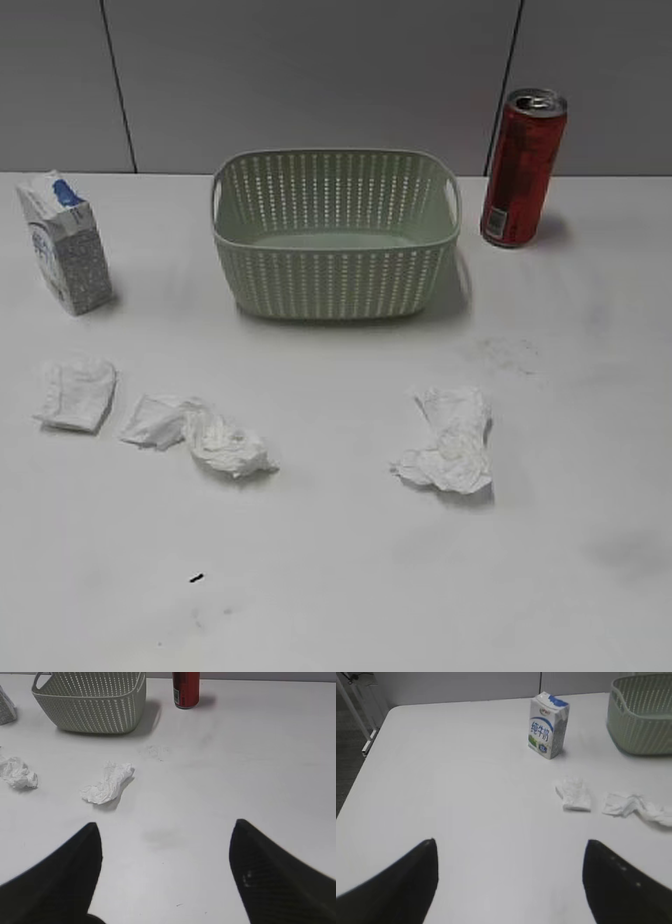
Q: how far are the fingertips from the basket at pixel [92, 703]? 39.2cm.
